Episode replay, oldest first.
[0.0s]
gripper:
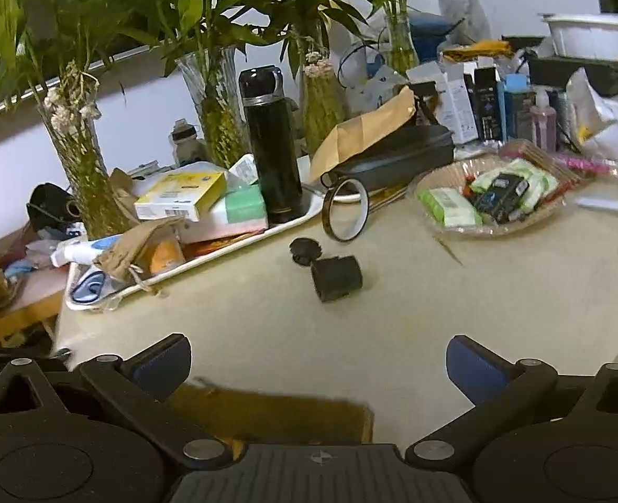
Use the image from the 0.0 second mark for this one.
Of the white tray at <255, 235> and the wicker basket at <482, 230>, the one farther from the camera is the white tray.
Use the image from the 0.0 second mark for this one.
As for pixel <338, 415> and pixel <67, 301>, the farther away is pixel <67, 301>.
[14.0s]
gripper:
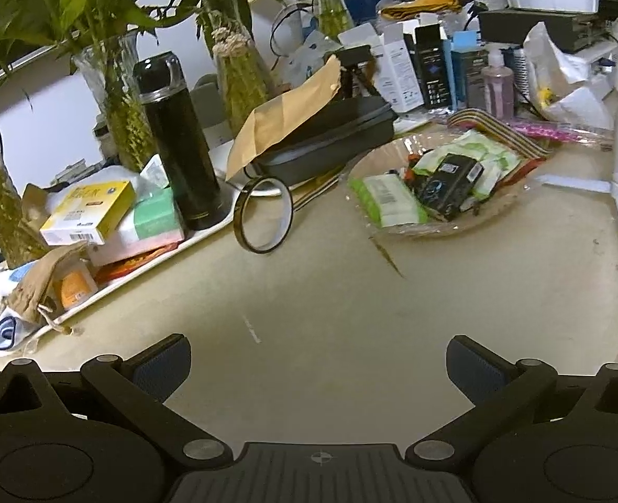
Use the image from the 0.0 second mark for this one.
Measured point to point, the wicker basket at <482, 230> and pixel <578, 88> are thirty-nine centimetres apart.
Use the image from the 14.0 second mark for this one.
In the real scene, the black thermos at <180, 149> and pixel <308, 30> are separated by eighty-six centimetres, point to point.
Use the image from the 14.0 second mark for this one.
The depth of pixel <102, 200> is forty-six centimetres.
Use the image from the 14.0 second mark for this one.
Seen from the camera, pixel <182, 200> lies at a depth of fifty-one centimetres.
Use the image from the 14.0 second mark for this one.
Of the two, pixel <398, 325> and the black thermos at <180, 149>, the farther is the black thermos at <180, 149>.
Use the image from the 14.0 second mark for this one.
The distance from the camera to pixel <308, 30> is one hundred ten centimetres.
